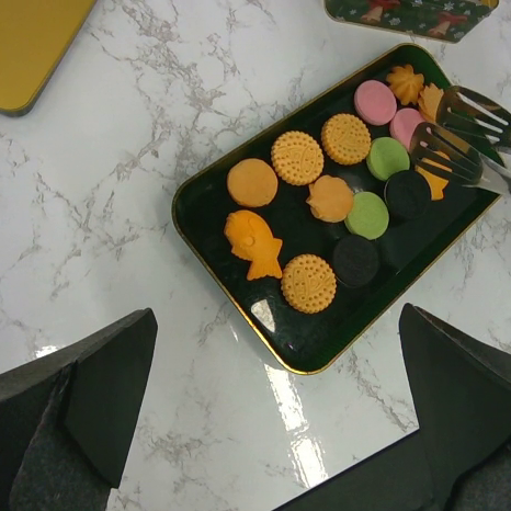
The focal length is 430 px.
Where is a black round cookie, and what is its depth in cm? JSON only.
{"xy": [355, 257], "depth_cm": 37.1}
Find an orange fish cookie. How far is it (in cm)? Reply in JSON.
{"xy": [248, 233], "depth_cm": 33.7}
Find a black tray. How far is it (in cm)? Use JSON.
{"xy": [307, 342], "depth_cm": 35.9}
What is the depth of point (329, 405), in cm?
36.1
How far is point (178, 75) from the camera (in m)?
0.361
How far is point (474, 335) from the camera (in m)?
0.422
